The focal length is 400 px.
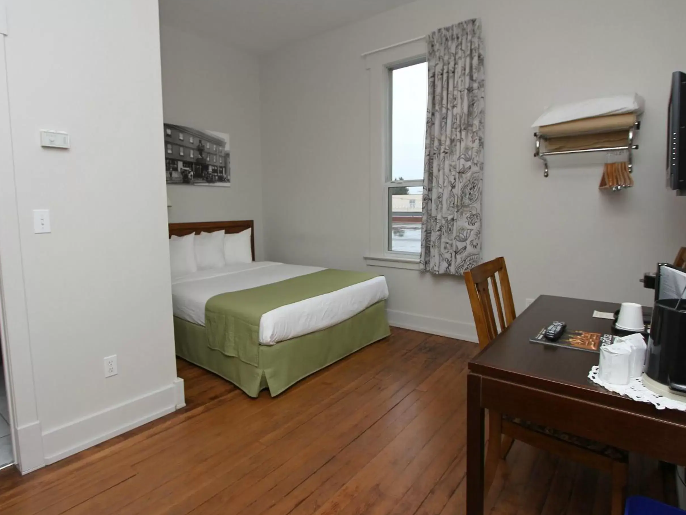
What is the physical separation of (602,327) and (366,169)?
2.70 meters

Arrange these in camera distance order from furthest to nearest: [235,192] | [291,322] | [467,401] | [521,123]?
[235,192]
[521,123]
[291,322]
[467,401]

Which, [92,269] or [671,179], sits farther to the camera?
[92,269]

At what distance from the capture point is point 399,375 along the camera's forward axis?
2855 millimetres

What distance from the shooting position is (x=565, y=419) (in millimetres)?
1088

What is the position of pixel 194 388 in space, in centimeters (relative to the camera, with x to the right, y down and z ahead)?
(-99, 87, 266)

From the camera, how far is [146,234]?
2.18 metres

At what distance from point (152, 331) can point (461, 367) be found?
208 cm

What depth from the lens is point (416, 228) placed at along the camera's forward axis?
3789mm

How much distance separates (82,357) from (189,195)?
233 cm

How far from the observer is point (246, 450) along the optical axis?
2001mm

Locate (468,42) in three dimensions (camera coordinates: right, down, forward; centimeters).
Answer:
(97, -167, 314)

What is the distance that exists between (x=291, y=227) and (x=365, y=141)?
4.34ft

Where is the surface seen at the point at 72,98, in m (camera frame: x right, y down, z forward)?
(-1.29, -0.75, 1.86)

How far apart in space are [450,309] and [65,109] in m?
3.04

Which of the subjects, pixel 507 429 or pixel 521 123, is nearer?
pixel 507 429

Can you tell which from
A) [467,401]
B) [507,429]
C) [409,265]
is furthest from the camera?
[409,265]

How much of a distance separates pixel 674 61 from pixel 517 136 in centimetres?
95

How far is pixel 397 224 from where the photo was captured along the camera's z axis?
3.89 m

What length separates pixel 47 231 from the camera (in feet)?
5.94

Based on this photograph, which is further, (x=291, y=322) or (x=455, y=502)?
(x=291, y=322)

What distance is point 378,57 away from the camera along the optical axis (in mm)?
3677

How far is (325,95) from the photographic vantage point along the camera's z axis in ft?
13.4
